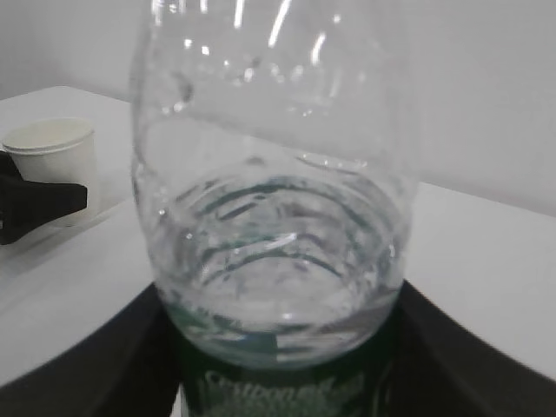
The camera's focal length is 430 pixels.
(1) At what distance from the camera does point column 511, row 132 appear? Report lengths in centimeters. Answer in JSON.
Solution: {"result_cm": 40.2}
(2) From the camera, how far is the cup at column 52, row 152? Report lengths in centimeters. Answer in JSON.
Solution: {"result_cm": 36.0}
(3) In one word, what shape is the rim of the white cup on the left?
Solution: Round
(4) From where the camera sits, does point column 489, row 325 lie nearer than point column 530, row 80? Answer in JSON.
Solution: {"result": true}
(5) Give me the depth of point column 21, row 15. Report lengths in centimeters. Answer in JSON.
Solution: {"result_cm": 79.0}
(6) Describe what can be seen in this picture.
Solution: A clear, shiny container with a dark green base fills the middle of the view between dark gripper parts, with a white cup behind it to the left on a pale surface.
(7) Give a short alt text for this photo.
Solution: Clear container close up, white cup behind
